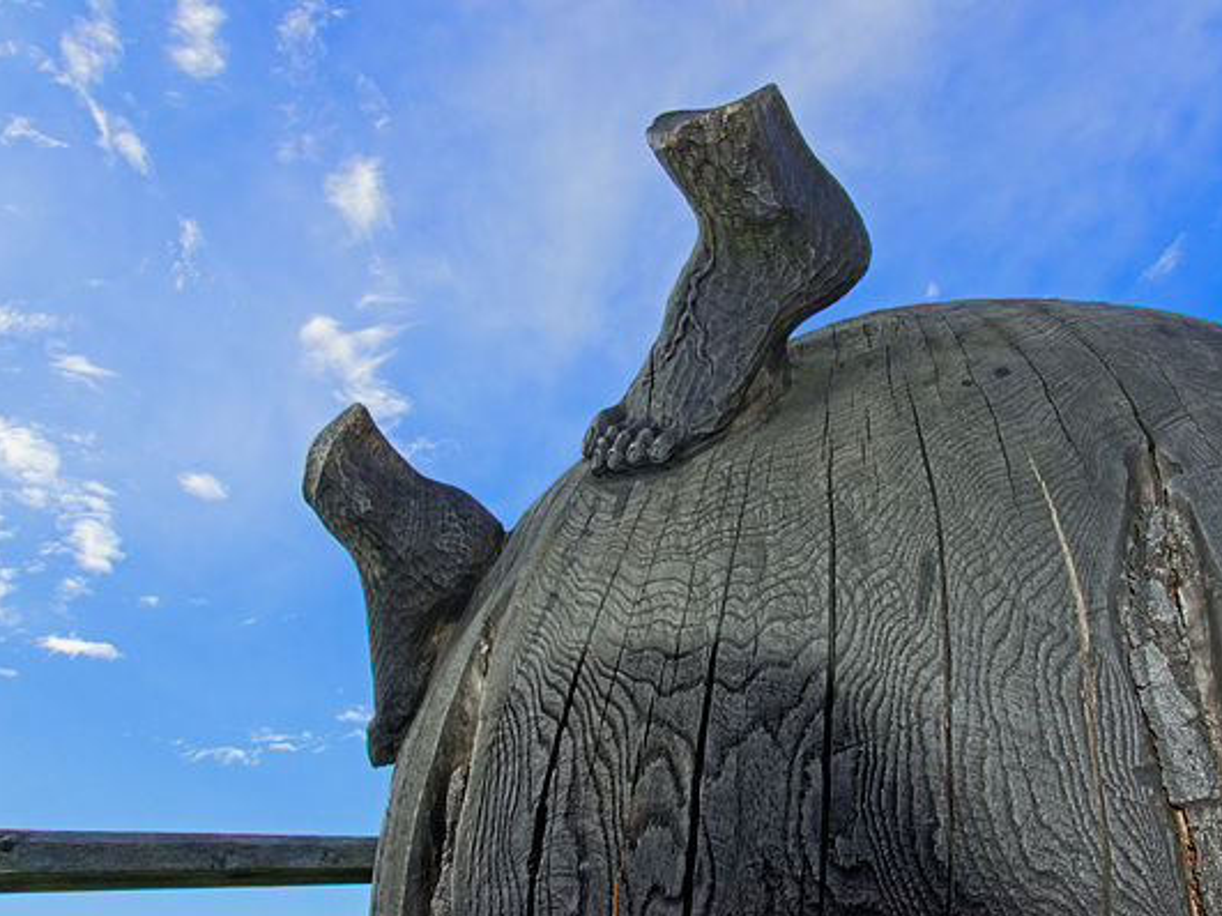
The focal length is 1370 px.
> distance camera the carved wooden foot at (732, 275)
101.2 cm
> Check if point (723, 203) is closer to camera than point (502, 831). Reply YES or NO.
NO
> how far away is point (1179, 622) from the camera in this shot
76.1 cm
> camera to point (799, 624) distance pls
80.1 cm
